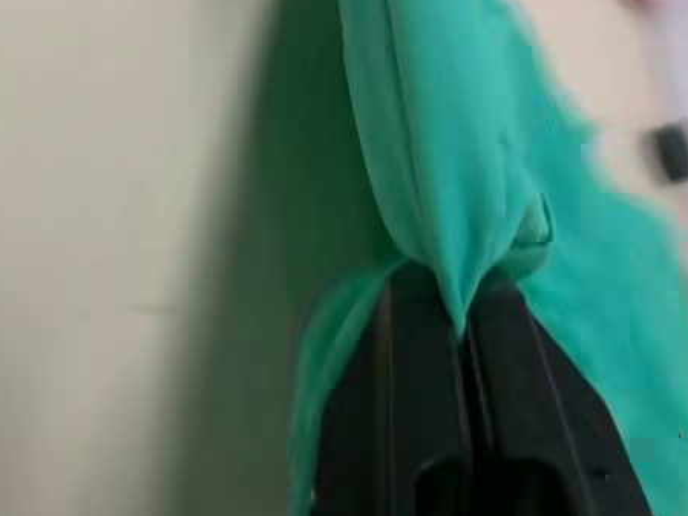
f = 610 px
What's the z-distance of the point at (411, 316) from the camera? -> 7.1 cm
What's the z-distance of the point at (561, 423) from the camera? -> 6.3 cm
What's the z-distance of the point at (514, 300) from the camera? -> 7.6 cm
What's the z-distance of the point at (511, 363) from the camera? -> 6.8 cm
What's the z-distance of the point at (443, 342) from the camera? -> 7.0 cm
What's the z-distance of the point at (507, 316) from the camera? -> 7.4 cm
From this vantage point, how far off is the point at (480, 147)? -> 8.9 cm
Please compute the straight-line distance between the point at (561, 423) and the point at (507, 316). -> 1.5 cm
